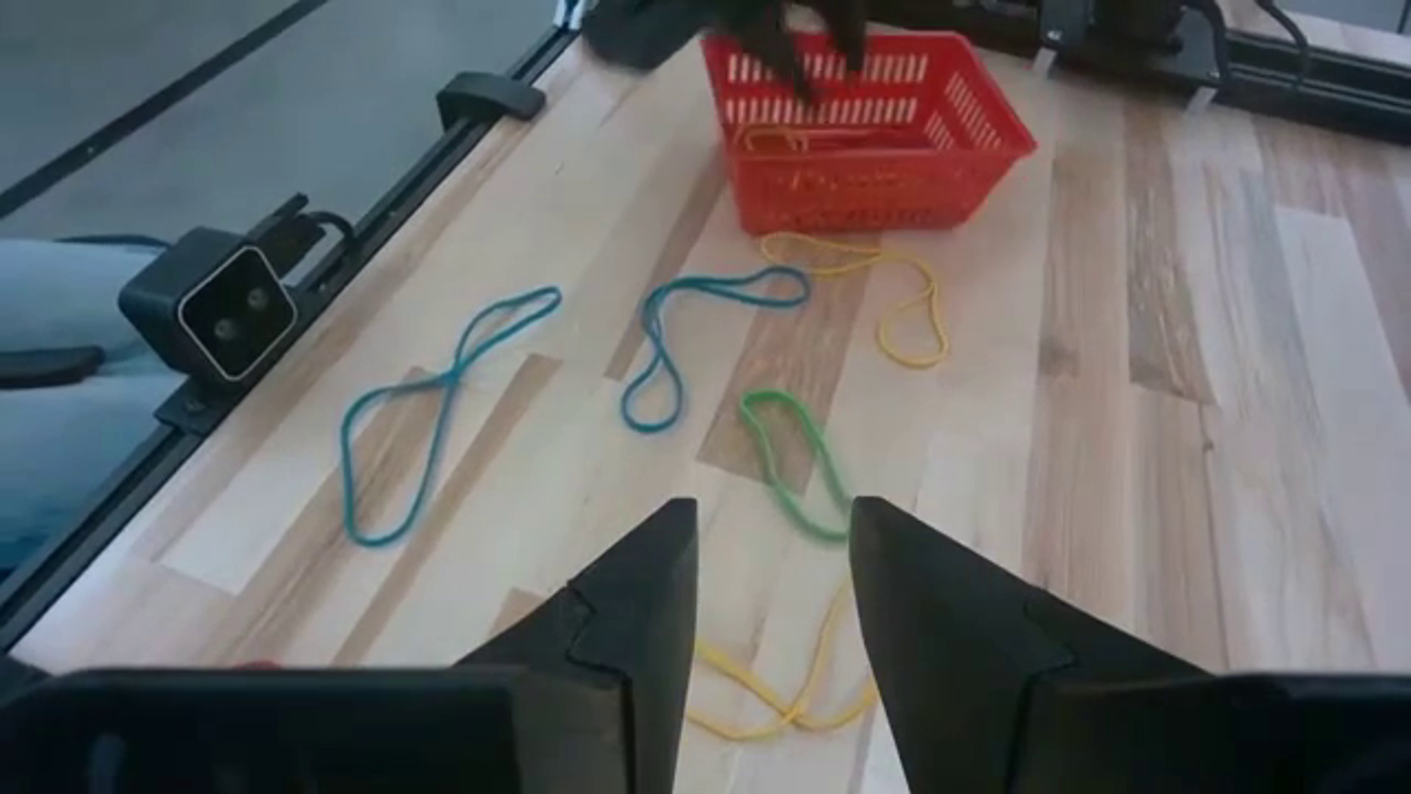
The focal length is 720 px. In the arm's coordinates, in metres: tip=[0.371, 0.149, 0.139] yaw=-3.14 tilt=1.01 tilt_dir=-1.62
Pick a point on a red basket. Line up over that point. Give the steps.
Red basket: at (878, 162)
Spot straight below the gripper: (698, 745)
Offset right in the image ≈ 0.077 m
Offset up in the image ≈ 0.247 m
Image right, in the arm's axes = (cos(yaw), sin(yaw)) = (cos(-3.14), sin(-3.14)) = (-1.000, -0.002)
Image up, in the arm's axes = (-sin(yaw), cos(yaw)) = (0.002, -1.000)
Move = offset right · image right + offset up · image up = 0.077 · (-1.000, -0.002) + 0.247 · (0.002, -1.000) = (-0.077, -0.247) m
Target = tip + move = (0.371, 0.149) + (-0.077, -0.247) = (0.294, -0.098) m
Length of the move = √((-0.077)² + (-0.247)²) = 0.259 m
Already lined up (within 0.02 m)? 0.259 ≥ 0.02, so no
